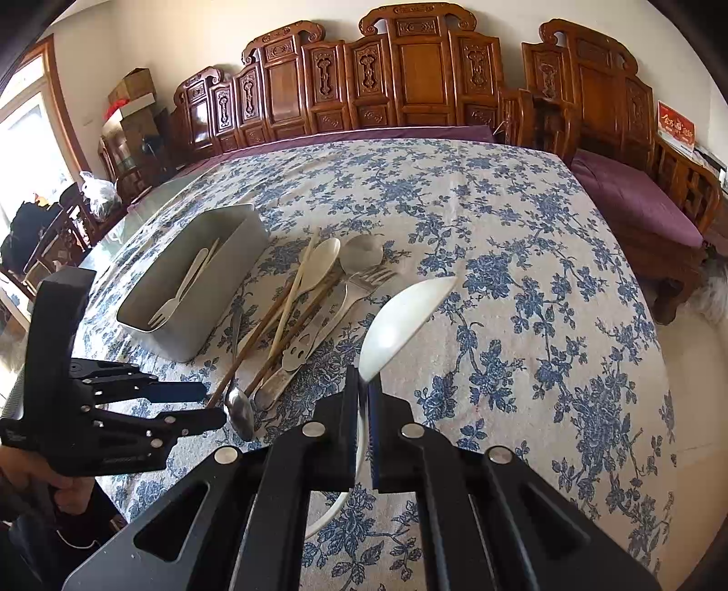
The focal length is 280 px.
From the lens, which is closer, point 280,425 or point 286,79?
point 280,425

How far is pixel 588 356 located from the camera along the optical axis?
0.582ft

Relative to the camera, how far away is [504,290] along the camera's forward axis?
0.784 ft

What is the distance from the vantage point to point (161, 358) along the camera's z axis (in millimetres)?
251

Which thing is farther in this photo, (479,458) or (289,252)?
(289,252)

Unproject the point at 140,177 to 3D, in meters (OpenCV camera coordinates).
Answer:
(-1.500, -0.877, 1.295)

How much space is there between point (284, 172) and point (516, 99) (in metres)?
0.64

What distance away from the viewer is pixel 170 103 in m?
1.27

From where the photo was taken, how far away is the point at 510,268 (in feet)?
0.84

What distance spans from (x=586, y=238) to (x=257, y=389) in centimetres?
41.2

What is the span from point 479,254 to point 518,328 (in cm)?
9.9

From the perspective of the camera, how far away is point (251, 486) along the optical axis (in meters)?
0.06

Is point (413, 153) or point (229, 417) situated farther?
point (413, 153)

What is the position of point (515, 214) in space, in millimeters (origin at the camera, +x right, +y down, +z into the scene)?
(203, -122, 317)

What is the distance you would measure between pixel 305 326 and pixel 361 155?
0.43 metres

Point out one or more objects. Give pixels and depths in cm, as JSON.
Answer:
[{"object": "white ladle", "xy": [400, 318], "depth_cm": 11.2}, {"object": "blue-floral white tablecloth", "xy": [523, 272], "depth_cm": 25.0}, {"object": "table", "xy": [523, 318], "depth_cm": 21.6}]

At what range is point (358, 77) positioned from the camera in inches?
38.22

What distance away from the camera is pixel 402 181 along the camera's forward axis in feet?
1.36
